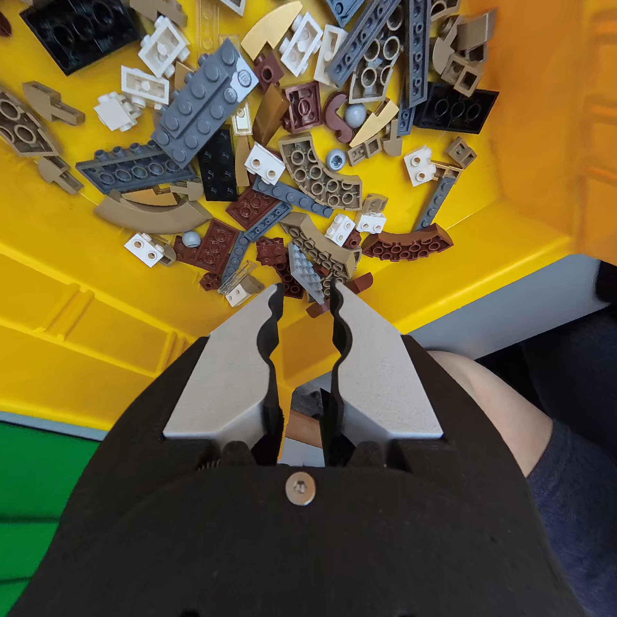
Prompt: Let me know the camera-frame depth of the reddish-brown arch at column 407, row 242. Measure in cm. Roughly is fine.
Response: Maybe 16 cm.

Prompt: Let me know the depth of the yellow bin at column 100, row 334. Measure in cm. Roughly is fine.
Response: Maybe 11 cm.

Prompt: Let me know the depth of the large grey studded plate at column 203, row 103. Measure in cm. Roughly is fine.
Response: Maybe 10 cm.

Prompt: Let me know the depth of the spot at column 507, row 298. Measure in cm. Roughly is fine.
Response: Maybe 24 cm.

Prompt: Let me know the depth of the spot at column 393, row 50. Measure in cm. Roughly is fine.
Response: Maybe 10 cm.

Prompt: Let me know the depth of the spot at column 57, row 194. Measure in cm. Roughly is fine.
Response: Maybe 12 cm.

